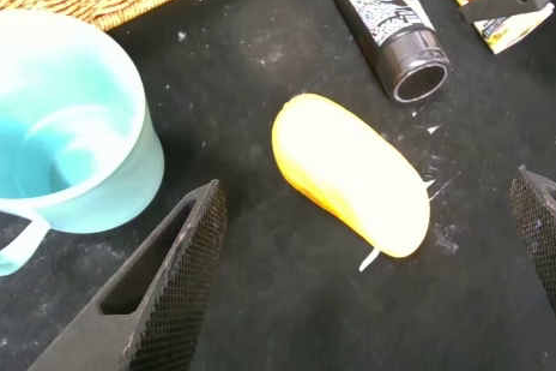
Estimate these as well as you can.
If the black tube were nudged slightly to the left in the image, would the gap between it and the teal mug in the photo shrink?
yes
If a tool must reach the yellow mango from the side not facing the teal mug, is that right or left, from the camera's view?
right
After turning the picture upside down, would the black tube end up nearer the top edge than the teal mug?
no
